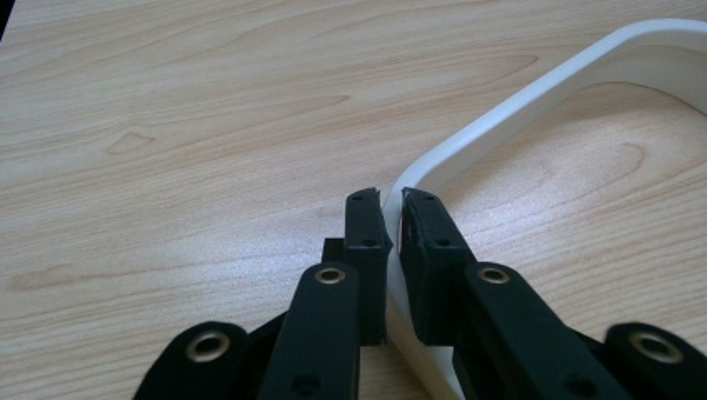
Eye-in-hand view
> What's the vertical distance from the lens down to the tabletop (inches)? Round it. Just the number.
5
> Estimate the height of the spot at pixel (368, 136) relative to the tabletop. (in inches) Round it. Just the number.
0
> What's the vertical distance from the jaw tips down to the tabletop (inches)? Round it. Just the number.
1
